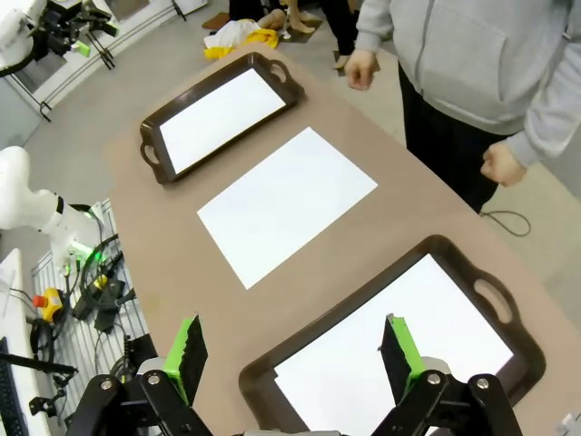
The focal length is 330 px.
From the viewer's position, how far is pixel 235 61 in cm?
82.4

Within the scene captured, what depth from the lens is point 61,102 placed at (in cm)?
325.5

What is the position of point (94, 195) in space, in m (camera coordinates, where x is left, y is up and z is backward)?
(1.485, 0.238, -2.128)

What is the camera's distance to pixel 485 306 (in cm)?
42.4

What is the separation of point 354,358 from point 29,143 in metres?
4.496

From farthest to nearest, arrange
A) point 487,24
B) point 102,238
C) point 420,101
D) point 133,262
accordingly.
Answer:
point 102,238 → point 420,101 → point 133,262 → point 487,24

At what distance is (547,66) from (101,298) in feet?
3.631

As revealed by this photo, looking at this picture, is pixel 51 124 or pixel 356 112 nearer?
pixel 356 112

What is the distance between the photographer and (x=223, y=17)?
9.317ft

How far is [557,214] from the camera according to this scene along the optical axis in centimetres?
123.8

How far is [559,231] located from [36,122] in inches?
206.20

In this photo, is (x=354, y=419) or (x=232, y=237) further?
(x=232, y=237)

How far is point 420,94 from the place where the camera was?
2.160 ft

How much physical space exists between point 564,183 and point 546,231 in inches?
13.30

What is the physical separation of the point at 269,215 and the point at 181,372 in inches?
19.83

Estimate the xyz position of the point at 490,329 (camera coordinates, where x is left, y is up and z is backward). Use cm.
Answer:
(-29.2, -15.1, -40.8)

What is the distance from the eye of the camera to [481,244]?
1.552 feet

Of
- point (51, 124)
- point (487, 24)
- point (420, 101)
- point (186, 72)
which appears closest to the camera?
point (487, 24)

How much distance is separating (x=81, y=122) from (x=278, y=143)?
3.118 metres

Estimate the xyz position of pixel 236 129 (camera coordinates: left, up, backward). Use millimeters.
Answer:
(131, 225, -720)

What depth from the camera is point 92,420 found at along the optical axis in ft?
0.220

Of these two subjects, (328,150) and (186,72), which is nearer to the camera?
(328,150)

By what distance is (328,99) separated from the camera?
699 millimetres
